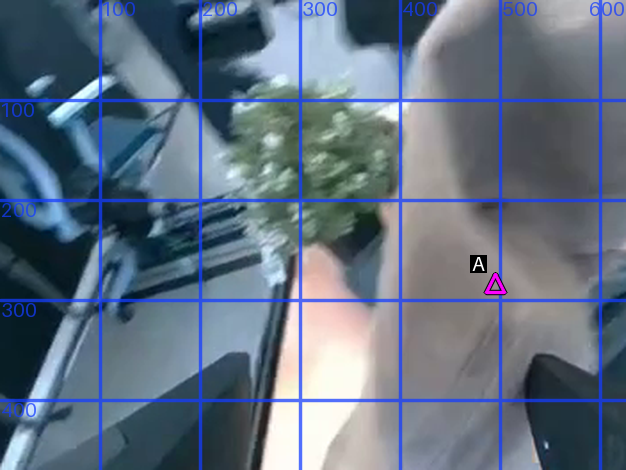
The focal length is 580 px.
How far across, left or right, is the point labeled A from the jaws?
2.0 cm to the right

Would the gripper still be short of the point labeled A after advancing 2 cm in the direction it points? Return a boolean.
false

